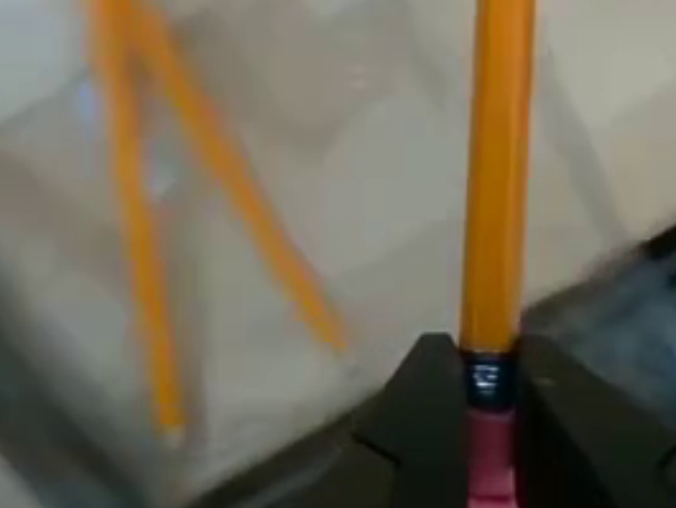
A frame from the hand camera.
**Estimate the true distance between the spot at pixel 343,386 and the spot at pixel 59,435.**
About 3.8 inches.

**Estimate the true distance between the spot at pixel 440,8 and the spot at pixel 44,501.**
About 8.3 inches.

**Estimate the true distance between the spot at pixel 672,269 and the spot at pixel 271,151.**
About 6.0 inches.

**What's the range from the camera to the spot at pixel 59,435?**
I'd estimate 11.2 inches.

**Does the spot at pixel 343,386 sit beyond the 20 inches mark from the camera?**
no

